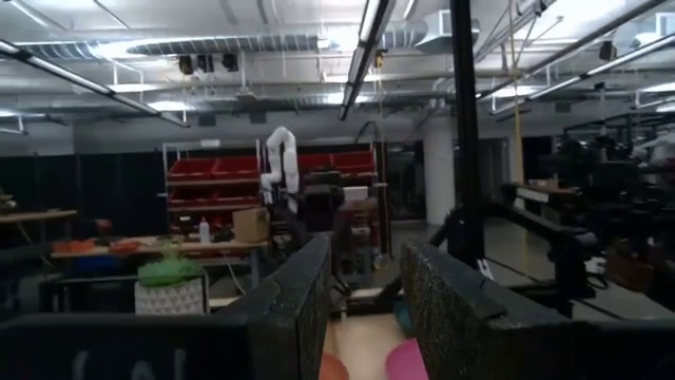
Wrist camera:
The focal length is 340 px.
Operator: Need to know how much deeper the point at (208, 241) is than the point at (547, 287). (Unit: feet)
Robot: approx. 7 ft
